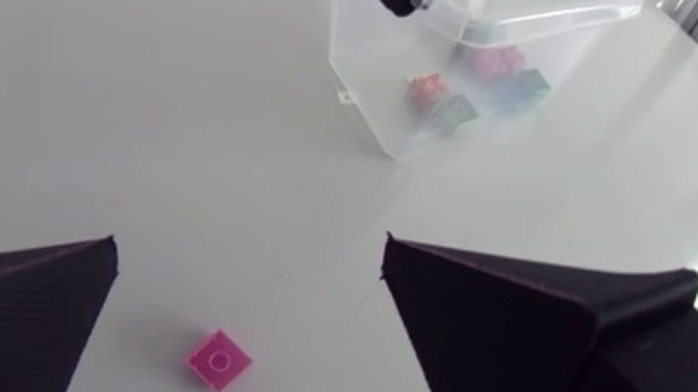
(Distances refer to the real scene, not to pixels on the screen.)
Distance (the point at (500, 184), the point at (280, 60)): 248 millimeters.
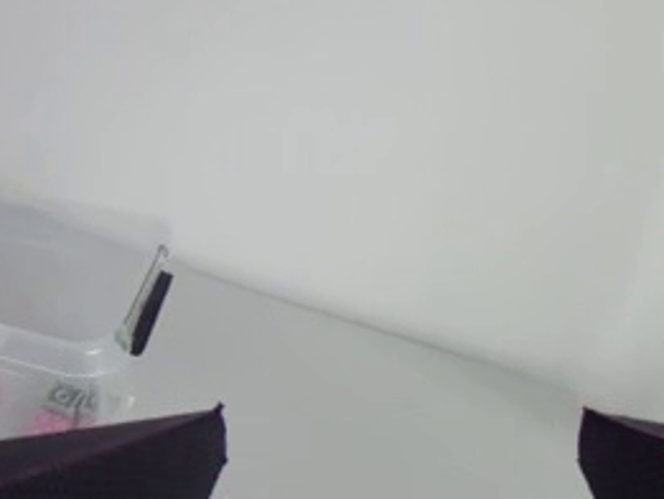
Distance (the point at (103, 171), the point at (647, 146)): 700 millimeters.
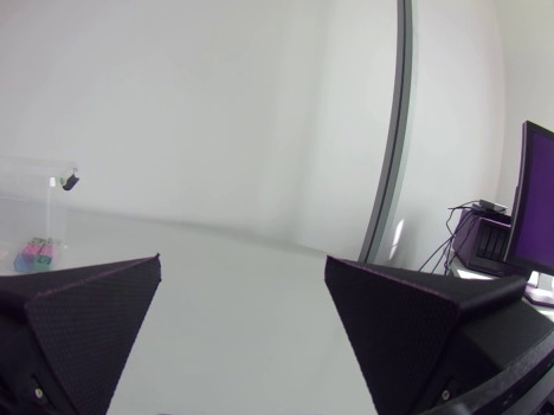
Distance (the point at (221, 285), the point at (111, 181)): 486 millimeters.
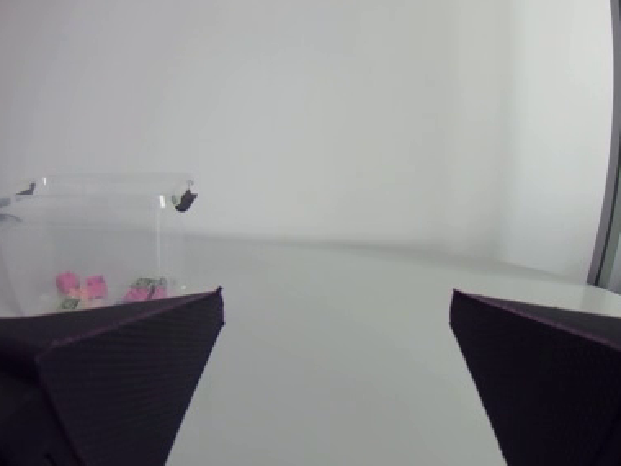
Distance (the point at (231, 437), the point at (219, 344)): 154 millimeters.
